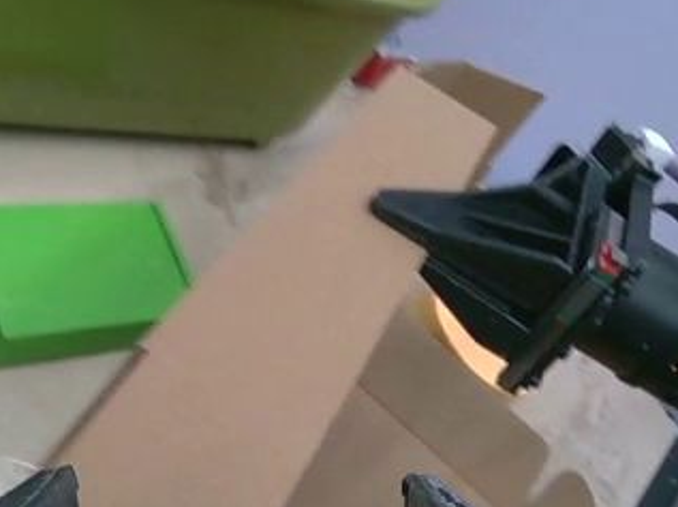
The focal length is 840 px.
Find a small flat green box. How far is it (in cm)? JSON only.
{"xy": [60, 274], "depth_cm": 44.1}
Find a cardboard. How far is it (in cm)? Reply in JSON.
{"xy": [289, 321], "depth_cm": 28.8}
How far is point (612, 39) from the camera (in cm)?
71.0
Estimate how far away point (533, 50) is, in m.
0.752
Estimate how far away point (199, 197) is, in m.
0.566
